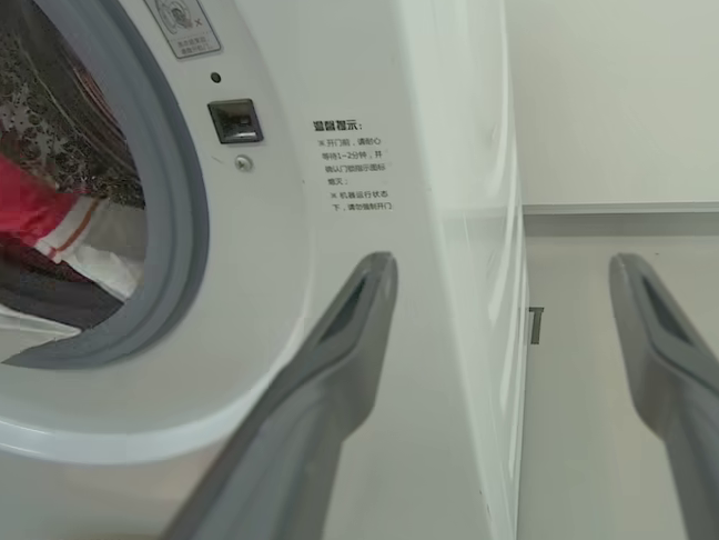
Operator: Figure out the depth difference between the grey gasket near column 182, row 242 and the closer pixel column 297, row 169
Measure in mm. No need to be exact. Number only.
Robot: 66
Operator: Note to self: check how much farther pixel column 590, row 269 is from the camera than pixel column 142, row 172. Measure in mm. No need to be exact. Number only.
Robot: 545
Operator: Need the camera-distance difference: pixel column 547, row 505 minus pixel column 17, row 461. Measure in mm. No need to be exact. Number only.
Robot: 73
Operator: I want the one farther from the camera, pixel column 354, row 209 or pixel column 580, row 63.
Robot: pixel column 580, row 63
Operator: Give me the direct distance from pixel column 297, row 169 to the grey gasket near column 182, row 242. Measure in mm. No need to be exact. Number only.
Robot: 97
